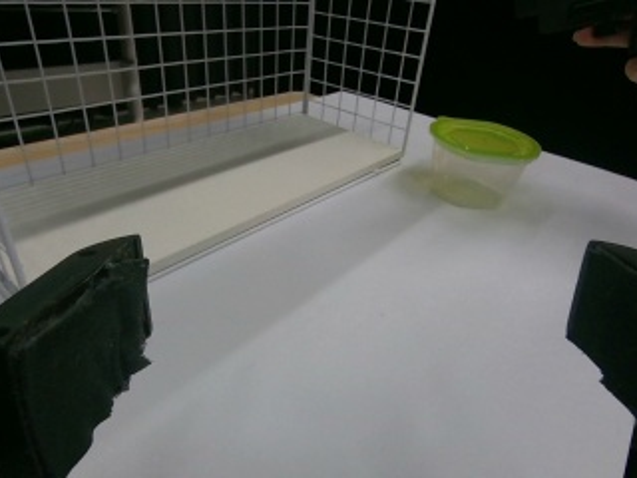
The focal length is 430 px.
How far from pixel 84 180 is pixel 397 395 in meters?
0.304

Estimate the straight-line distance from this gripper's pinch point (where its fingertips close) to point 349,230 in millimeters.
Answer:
255

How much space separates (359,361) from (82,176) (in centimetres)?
28.3

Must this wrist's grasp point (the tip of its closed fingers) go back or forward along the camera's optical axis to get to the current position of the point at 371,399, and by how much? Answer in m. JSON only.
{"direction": "forward", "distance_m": 0.112}

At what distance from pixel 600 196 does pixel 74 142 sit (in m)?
0.574

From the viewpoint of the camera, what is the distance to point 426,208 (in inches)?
16.29

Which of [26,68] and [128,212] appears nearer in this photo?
[128,212]

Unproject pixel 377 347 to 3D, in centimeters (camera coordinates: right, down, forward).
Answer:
(3.5, 6.4, 25.7)

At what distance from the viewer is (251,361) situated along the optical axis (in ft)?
0.784

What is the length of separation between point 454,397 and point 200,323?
0.151 meters

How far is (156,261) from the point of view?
0.926 ft

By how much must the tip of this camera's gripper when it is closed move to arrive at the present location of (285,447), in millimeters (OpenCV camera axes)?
(-25, 89, 85)

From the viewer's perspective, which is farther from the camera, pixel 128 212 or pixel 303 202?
pixel 303 202

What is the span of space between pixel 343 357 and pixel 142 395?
0.354 feet

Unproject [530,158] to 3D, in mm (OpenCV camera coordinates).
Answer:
(190, -72, 385)

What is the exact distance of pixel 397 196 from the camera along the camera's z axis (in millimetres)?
429

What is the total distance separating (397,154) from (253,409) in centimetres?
34.9

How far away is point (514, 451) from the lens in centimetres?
20.9

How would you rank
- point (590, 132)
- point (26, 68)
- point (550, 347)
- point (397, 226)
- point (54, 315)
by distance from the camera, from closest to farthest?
point (54, 315)
point (550, 347)
point (397, 226)
point (26, 68)
point (590, 132)

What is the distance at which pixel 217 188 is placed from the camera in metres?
0.374

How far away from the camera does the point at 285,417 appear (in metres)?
0.212

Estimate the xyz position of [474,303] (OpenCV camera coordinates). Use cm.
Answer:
(10.9, 4.5, 30.1)

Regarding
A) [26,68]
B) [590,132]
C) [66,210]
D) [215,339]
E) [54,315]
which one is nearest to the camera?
[54,315]

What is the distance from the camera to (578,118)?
2.151 feet

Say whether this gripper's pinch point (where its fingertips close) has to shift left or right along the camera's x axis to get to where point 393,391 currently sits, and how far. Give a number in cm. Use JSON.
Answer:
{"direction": "right", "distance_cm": 3.0}

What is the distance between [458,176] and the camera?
1.336 feet
